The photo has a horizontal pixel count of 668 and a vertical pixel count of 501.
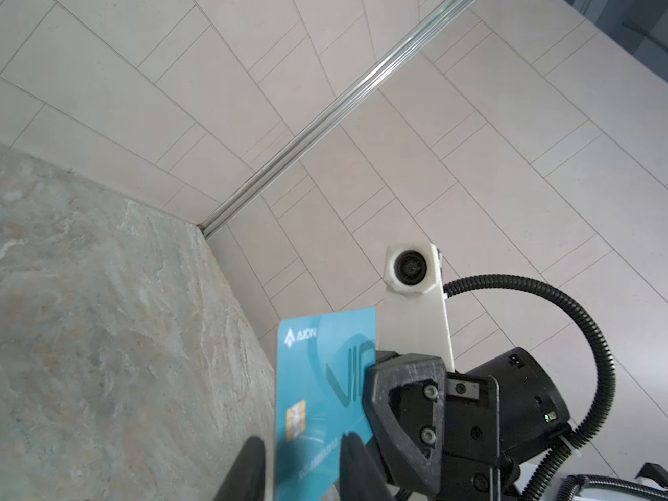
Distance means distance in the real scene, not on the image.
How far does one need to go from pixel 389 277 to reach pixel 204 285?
0.559 meters

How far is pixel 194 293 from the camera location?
25.43 inches

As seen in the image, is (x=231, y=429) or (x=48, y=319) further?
(x=231, y=429)

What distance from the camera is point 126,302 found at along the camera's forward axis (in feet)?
1.556

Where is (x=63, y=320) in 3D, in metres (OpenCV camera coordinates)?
(-0.315, 0.076, 0.366)

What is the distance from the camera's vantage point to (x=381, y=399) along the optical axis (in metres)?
0.150

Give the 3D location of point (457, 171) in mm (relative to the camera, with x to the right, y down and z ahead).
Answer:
(261, -157, 770)

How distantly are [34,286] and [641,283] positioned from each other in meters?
0.927

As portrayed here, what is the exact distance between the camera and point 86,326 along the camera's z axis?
389 millimetres

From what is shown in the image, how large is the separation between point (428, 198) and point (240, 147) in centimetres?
43.4

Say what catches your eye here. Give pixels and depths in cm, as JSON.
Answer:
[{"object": "teal credit card", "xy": [322, 380], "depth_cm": 11.2}]

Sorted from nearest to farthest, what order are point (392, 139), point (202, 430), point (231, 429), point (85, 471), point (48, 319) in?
point (85, 471) → point (48, 319) → point (202, 430) → point (231, 429) → point (392, 139)

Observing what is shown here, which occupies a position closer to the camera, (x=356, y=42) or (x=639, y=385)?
(x=639, y=385)

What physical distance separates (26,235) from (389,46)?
78.1 cm

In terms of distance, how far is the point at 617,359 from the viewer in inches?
25.47

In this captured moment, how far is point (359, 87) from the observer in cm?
83.9

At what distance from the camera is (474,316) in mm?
717

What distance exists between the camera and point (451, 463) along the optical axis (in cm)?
19.1
